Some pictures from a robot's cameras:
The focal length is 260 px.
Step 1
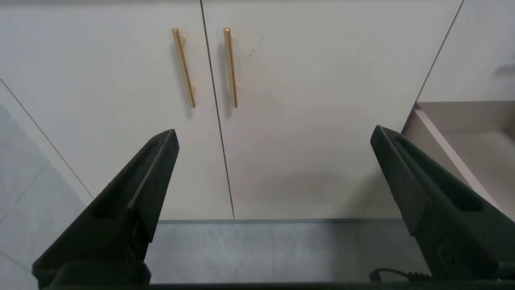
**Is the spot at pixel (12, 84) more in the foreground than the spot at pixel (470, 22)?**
Nope

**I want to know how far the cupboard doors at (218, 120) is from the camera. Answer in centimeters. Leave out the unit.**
52.7

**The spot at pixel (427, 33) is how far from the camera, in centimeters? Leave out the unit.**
40.9

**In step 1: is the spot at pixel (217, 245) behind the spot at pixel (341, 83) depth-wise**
Yep

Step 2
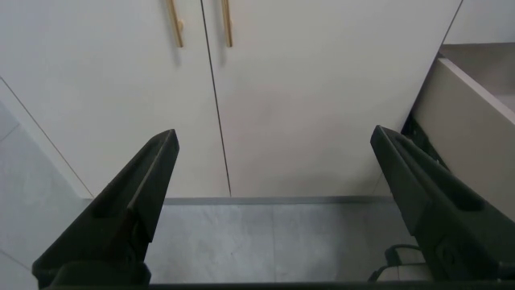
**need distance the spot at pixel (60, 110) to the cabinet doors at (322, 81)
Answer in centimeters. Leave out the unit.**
50.8

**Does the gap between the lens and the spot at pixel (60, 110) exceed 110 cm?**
Nope

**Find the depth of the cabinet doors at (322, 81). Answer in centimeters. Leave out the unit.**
47.3

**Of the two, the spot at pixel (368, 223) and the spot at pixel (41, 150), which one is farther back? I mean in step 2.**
spot at pixel (368, 223)

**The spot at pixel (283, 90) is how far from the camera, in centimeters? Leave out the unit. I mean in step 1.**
48.0

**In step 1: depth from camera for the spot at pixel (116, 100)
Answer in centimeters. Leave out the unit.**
49.1

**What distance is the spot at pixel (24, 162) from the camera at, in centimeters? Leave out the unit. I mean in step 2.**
54.1

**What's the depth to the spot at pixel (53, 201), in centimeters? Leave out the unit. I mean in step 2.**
61.0

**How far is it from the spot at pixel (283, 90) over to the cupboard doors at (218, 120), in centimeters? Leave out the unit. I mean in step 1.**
14.3

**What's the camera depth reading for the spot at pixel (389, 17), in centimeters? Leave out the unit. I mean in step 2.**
39.7

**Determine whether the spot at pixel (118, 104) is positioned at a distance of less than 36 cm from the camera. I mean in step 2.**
Nope

